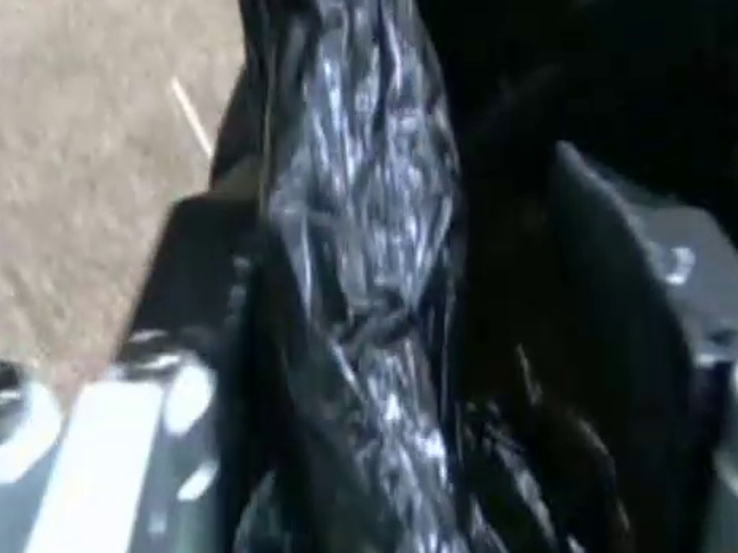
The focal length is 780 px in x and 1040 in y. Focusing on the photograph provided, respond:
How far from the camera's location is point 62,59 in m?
0.40

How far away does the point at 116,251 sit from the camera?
37.4 centimetres

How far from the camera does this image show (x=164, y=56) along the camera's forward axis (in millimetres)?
426

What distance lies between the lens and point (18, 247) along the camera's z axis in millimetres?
355

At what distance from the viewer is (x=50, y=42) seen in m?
0.40
